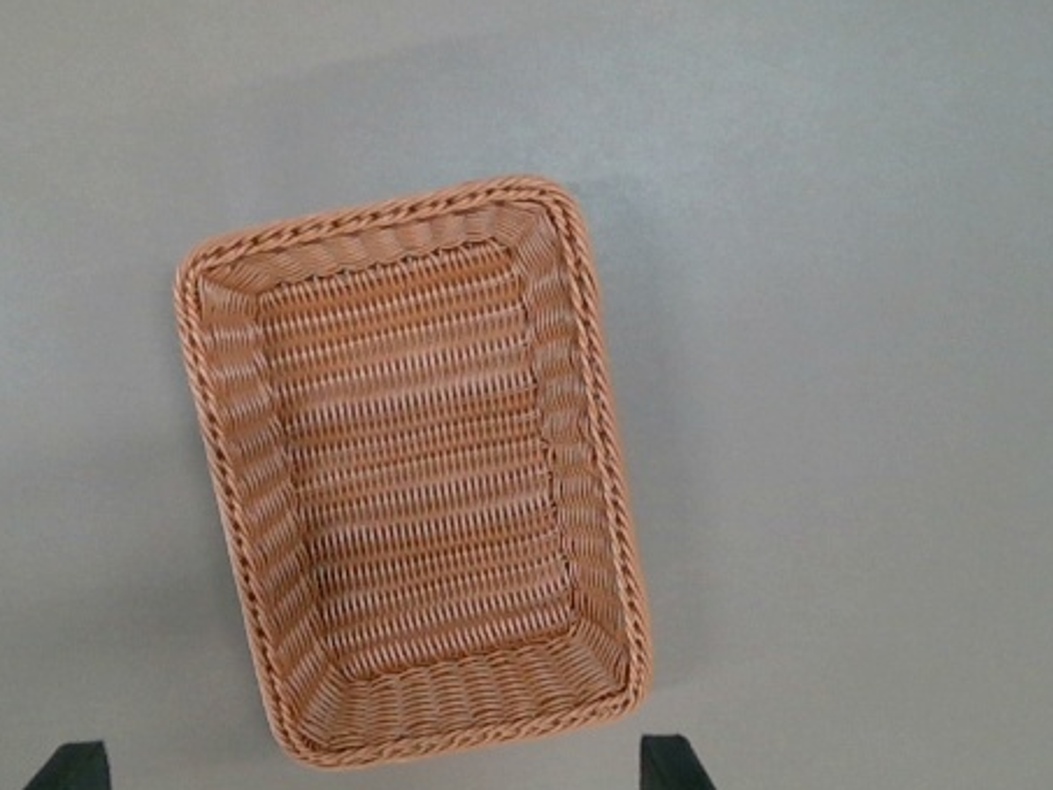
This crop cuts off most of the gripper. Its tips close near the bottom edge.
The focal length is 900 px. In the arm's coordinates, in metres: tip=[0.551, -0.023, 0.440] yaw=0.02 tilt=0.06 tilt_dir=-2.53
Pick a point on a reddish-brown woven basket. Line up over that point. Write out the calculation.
Reddish-brown woven basket: at (396, 358)
Spot straight below the gripper: (443, 419)
Offset right in the image ≈ -0.029 m
Offset up in the image ≈ 0.041 m
Image right, in the arm's axes = (cos(yaw), sin(yaw)) = (cos(0.02), sin(0.02)) = (1.000, 0.020)
Image up, in the arm's axes = (-sin(yaw), cos(yaw)) = (-0.020, 1.000)
Move = offset right × image right + offset up × image up = -0.029 × (1.000, 0.020) + 0.041 × (-0.020, 1.000) = (-0.030, 0.040) m
Goal = tip + move = (0.551, -0.023) + (-0.030, 0.040) = (0.521, 0.017) m
Length of the move = √((-0.030)² + 0.040²) = 0.050 m
Lined up before the move (within 0.02 m)? 0.050 ≥ 0.02, so no
